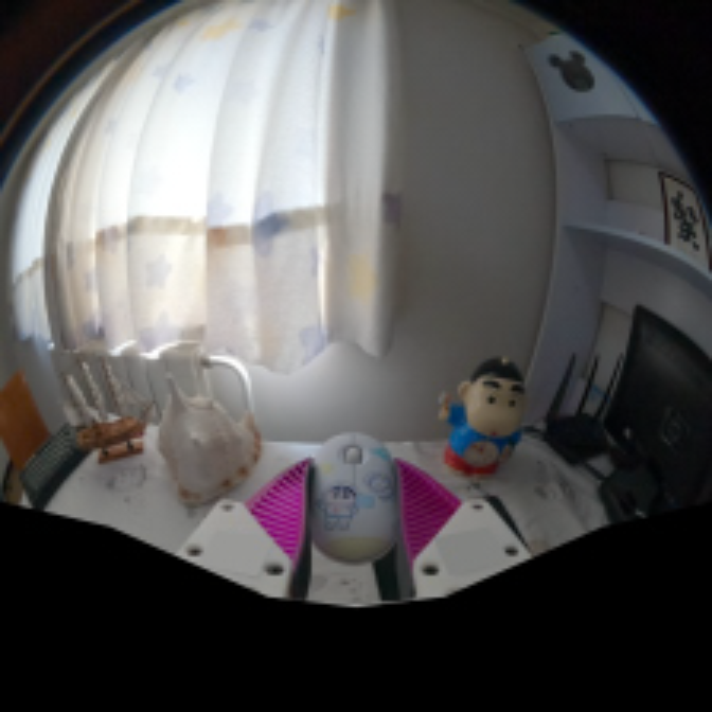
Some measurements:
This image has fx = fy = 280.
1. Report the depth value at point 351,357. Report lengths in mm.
Roughly 739 mm from the viewpoint.
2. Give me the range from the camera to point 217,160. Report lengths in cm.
Estimated at 41.8 cm.
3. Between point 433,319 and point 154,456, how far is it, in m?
roughly 0.735 m
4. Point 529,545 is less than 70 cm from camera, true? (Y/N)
Y
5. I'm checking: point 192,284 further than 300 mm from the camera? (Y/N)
Y
